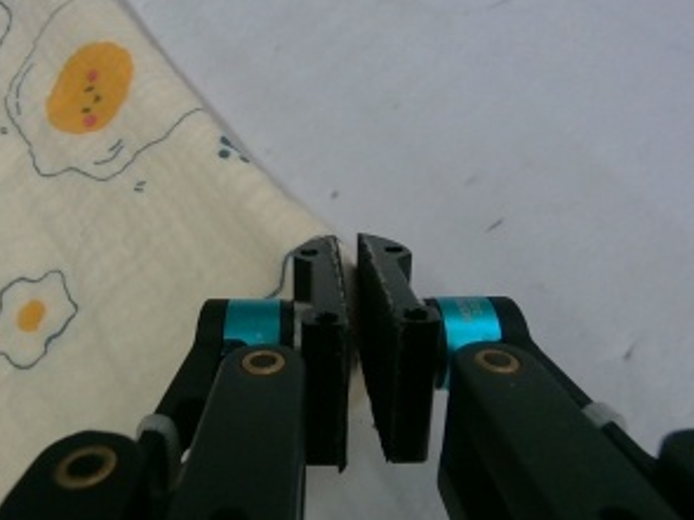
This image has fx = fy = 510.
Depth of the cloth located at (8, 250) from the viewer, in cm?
That's 16 centimetres.
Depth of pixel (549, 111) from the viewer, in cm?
That's 15 centimetres.
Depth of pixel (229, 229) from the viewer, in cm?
That's 14 centimetres.
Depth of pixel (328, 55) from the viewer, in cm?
That's 17 centimetres.
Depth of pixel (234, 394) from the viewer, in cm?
That's 6 centimetres.
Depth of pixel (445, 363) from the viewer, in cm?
That's 8 centimetres.
